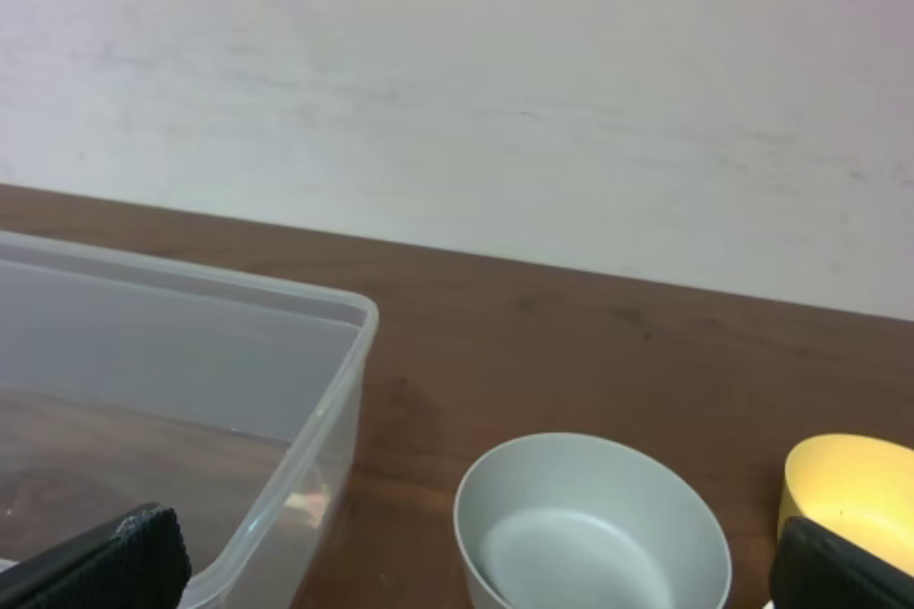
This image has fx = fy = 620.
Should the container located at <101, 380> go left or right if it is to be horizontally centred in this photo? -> Right
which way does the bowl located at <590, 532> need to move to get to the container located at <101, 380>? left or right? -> Left
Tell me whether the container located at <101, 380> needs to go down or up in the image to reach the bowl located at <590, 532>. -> Down
